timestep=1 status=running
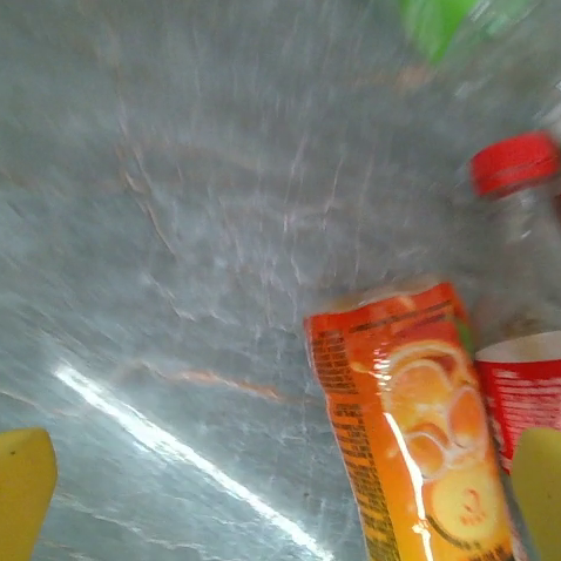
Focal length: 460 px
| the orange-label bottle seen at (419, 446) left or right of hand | Right |
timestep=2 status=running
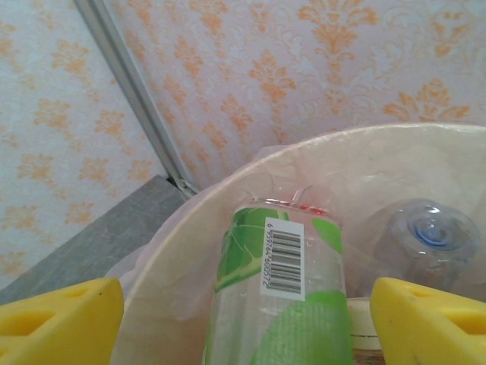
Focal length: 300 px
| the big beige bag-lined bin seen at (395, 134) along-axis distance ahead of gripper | 10.3 cm |
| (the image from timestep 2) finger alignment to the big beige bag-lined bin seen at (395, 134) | Right 8.9 cm / up 1.9 cm |
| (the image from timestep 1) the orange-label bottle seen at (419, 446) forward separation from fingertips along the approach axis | 4.5 cm |
